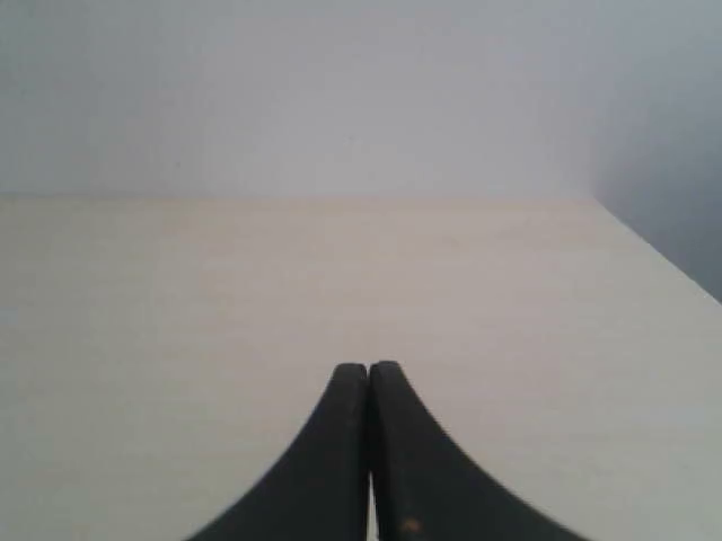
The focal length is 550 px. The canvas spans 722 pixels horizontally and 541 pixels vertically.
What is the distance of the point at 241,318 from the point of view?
1.538ft

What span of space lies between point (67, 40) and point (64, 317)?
301 millimetres

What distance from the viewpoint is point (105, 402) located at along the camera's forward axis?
0.38m

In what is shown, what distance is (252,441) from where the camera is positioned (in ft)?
1.16

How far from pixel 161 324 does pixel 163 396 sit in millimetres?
86

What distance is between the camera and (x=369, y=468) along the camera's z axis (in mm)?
106

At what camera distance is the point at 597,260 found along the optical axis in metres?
0.60

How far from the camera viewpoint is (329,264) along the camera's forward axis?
55.6cm

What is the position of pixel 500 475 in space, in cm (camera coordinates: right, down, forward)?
(8.6, 13.9, 34.4)

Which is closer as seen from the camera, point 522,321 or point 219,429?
point 219,429

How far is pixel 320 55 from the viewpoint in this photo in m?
0.61

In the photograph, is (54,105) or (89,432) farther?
(54,105)

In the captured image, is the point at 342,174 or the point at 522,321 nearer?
the point at 522,321

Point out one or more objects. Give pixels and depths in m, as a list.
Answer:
- wall (340,90): 0.633 m

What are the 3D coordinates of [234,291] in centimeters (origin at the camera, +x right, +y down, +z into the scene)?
(-11.4, 3.9, 50.4)

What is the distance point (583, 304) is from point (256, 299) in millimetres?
302

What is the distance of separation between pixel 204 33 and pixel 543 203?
1.510ft

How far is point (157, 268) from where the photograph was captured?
0.53m
